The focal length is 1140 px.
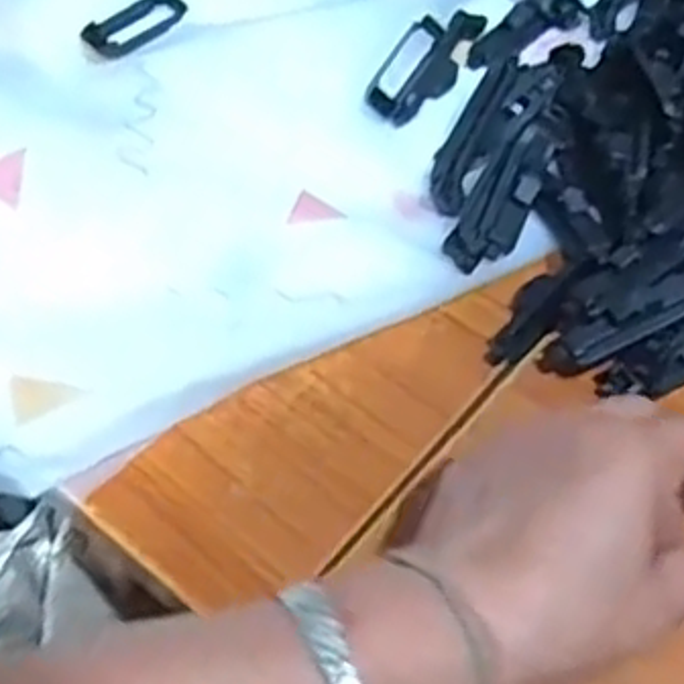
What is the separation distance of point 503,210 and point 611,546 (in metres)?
0.18

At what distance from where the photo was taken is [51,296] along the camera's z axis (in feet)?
1.47

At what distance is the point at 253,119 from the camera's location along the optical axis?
492mm

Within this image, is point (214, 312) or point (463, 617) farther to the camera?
point (214, 312)

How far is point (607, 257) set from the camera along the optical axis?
448mm

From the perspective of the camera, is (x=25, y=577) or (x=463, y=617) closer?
(x=463, y=617)

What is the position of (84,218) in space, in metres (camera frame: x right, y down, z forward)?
(-0.106, -0.051, 0.462)

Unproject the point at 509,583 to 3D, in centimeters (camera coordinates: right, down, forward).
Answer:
(4.8, 6.9, 32.9)

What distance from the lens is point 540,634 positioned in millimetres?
324

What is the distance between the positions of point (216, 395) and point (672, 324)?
0.18 meters

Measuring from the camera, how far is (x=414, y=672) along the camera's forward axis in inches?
12.36

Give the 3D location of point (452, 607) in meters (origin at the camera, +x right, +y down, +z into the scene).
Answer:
(0.031, 0.075, 0.323)

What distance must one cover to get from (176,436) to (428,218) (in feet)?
0.48

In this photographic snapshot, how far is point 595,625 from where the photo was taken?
1.100 feet

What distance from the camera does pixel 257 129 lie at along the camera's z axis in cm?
49.0

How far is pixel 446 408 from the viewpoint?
18.00 inches

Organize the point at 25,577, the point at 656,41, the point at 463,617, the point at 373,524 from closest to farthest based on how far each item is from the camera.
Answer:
1. the point at 463,617
2. the point at 373,524
3. the point at 25,577
4. the point at 656,41

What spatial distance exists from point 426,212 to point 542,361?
85mm

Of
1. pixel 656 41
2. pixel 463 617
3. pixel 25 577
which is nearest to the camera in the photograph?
pixel 463 617

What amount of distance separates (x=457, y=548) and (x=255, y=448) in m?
0.12

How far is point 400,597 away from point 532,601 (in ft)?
0.12

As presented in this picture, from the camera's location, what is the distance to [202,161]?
475 mm
